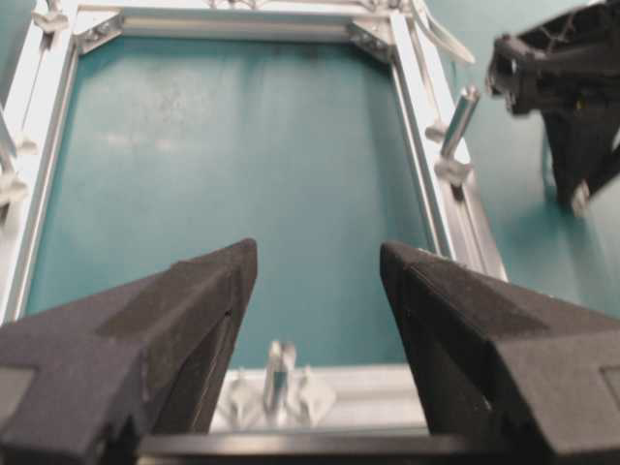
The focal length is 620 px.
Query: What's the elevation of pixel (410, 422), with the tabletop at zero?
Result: 2.4 cm
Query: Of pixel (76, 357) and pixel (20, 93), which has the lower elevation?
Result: pixel (20, 93)
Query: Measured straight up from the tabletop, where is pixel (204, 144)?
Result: 0.0 cm
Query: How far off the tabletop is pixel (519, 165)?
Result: 0.0 cm
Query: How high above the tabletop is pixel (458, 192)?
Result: 2.6 cm
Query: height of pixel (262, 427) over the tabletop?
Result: 2.6 cm
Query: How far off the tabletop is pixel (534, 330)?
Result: 25.8 cm
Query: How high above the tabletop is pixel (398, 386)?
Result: 2.6 cm
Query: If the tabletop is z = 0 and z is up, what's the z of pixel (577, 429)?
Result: 26.5 cm
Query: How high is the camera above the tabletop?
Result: 31.8 cm
